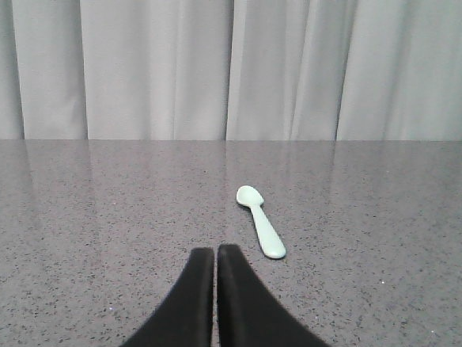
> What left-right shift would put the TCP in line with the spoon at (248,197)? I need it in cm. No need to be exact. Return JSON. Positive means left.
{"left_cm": -5}
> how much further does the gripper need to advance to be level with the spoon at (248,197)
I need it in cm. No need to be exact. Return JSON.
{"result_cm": 34}
